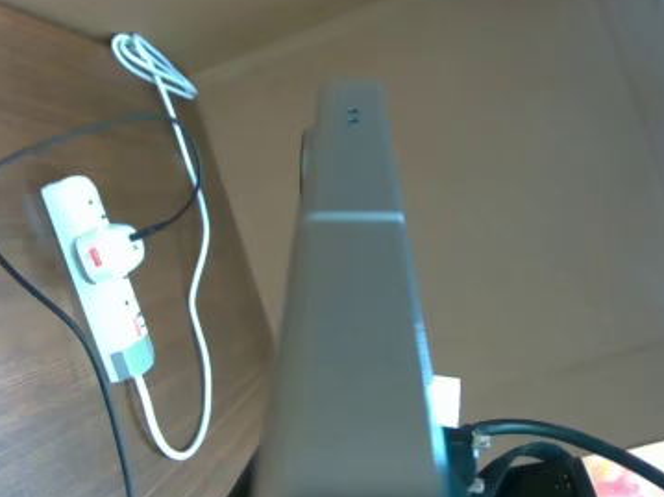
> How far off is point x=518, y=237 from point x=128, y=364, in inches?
Looks like 22.4 inches.
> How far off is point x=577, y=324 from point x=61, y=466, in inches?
Looks like 27.5 inches.
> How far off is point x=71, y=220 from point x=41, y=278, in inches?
Looks like 2.4 inches.
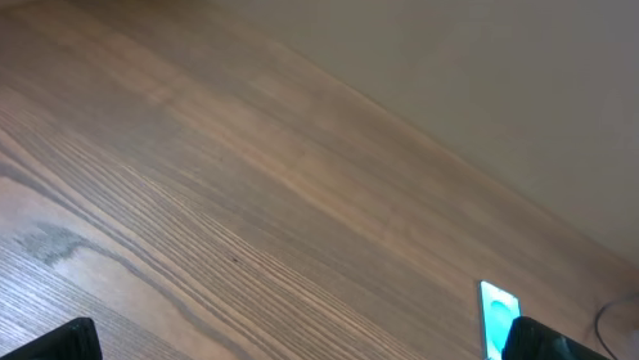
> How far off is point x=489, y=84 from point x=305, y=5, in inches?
Looks like 15.2 inches.
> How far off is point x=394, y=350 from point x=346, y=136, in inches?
Looks like 15.2 inches.
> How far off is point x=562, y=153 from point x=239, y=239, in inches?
Looks like 26.1 inches.
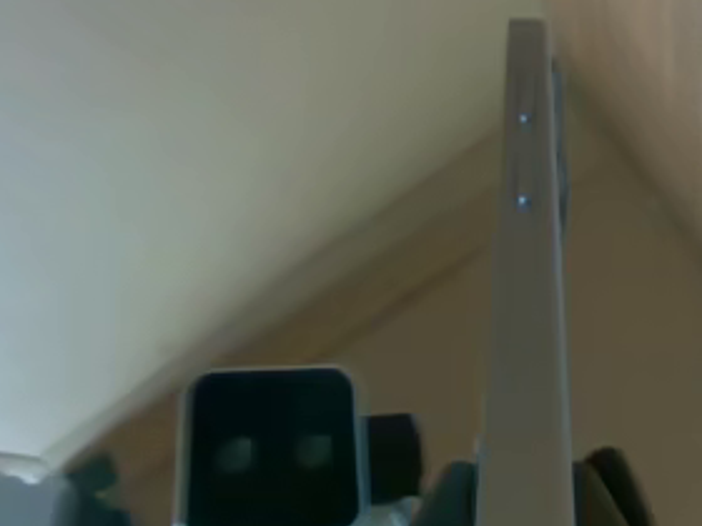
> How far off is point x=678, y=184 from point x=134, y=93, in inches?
Looks like 19.5 inches.
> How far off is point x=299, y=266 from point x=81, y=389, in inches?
Looks like 10.5 inches.
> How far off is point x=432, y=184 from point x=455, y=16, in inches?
Looks like 11.2 inches.
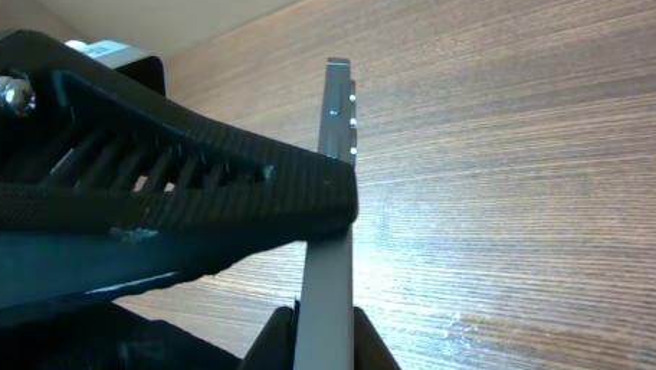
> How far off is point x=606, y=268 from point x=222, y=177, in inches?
Looks like 9.3 inches.
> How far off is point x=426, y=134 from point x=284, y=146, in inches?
Looks like 11.6 inches.
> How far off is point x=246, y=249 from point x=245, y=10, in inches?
Looks like 25.6 inches.
